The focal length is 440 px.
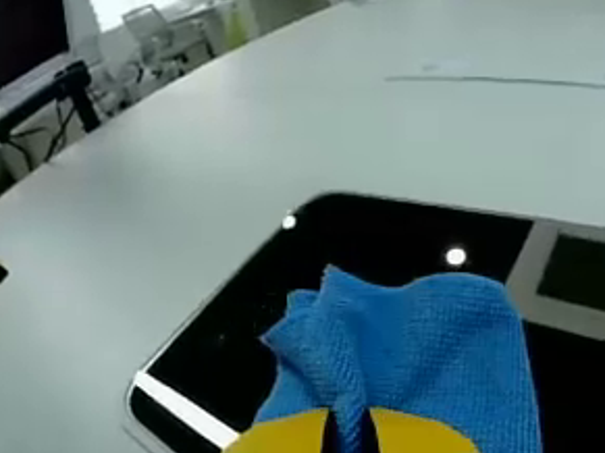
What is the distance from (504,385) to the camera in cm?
10.8

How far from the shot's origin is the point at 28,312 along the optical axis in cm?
25.4

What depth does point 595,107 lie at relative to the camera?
0.855 ft

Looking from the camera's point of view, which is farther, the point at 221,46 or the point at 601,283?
the point at 221,46

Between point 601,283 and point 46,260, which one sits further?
point 46,260

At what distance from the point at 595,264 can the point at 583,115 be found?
0.539 ft

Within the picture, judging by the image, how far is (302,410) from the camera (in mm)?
122

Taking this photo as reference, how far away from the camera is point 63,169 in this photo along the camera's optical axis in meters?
0.515

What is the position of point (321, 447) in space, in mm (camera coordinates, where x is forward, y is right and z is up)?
(91, 4, -51)

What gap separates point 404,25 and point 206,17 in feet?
12.531

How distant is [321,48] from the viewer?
0.621m

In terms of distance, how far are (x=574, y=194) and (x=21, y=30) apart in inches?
34.59

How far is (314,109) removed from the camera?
0.399 metres

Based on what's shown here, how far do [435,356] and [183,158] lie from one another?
1.064 ft

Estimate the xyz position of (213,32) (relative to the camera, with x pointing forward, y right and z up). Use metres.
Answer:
(3.949, -0.900, 1.906)

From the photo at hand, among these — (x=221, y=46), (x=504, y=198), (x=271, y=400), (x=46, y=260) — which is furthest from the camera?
(x=221, y=46)

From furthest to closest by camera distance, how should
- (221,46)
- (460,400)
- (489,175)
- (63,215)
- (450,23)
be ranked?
1. (221,46)
2. (450,23)
3. (63,215)
4. (489,175)
5. (460,400)

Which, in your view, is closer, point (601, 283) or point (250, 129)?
point (601, 283)

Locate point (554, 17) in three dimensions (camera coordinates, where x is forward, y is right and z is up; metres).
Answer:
(0.493, 0.353, 0.297)

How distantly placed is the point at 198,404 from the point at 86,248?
197mm

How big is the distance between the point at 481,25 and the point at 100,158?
0.528m

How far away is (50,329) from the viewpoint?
0.231 meters

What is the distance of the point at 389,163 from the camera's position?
27.5cm
